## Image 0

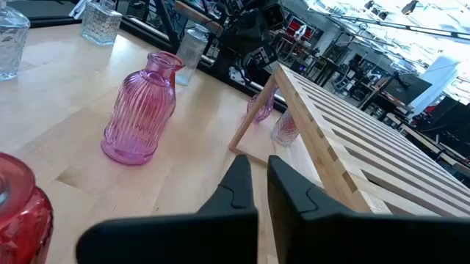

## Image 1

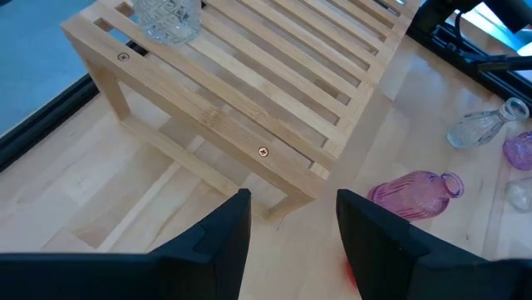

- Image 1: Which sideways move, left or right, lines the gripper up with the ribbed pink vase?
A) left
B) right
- B
